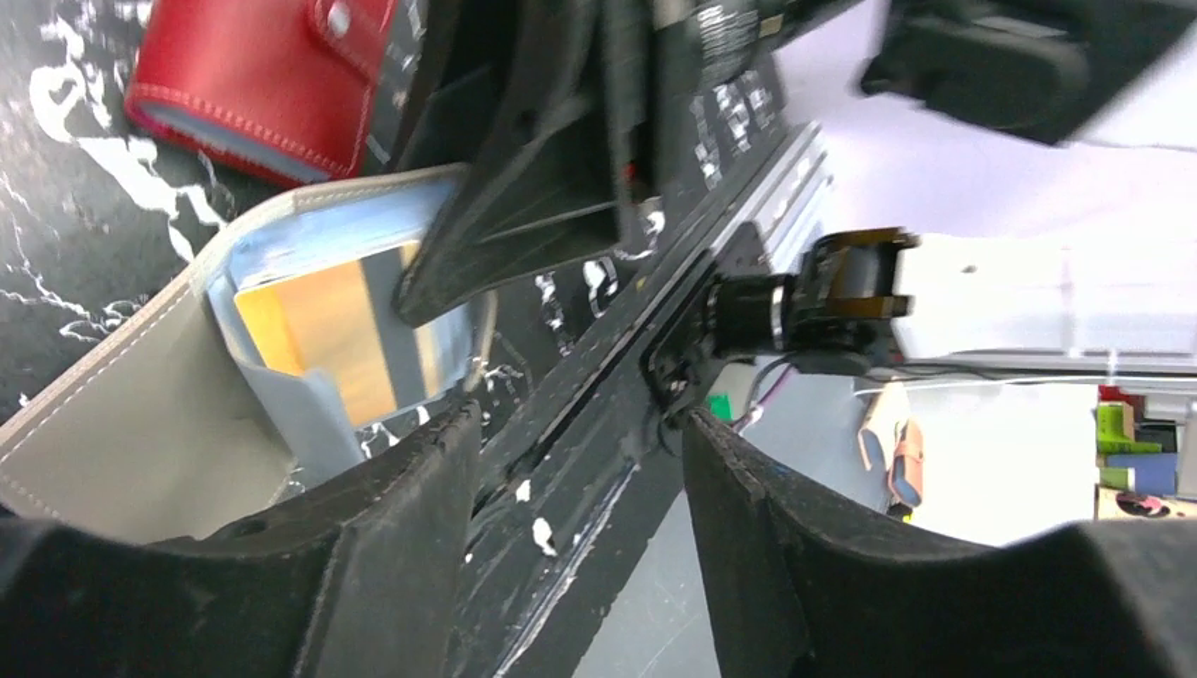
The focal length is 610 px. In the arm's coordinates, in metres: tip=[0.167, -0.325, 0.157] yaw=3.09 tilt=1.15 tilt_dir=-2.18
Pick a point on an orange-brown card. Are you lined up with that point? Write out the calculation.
Orange-brown card: pixel (332, 332)
Spot straight below the gripper: (361, 395)
Offset right in the image ~ -0.019 m
Offset up in the image ~ 0.022 m
Image right, in the arm's axes = (cos(yaw), sin(yaw)) = (cos(3.09), sin(3.09)) = (-0.999, 0.052)
Image up, in the arm's axes = (-sin(yaw), cos(yaw)) = (-0.052, -0.999)
Move = offset right * image right + offset up * image up = -0.019 * (-0.999, 0.052) + 0.022 * (-0.052, -0.999) = (0.018, -0.023) m
Target = tip + move = (0.167, -0.325) + (0.018, -0.023) = (0.185, -0.348) m
Distance to move = sqrt(0.018**2 + (-0.023)**2) = 0.029 m
Lined up (within 0.02 m)? 0.029 >= 0.02, so no
